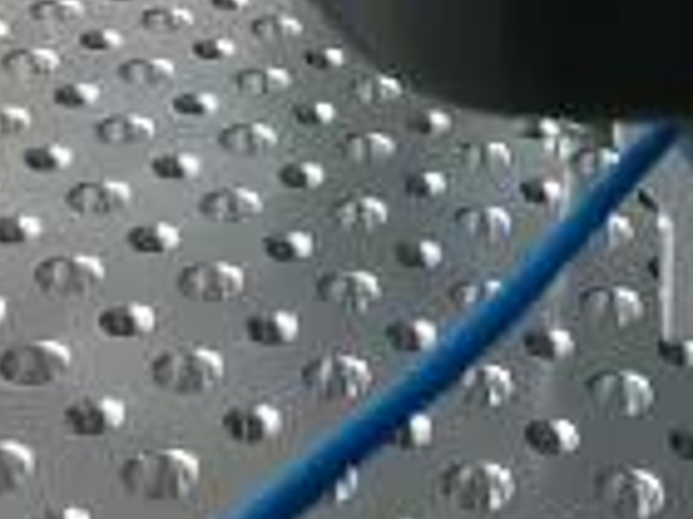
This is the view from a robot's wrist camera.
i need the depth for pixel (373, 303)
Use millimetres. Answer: 227 millimetres
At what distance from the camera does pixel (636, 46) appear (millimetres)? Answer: 84 millimetres
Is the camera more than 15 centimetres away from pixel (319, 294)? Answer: yes
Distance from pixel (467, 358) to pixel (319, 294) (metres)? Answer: 0.029 metres
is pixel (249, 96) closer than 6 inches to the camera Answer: no
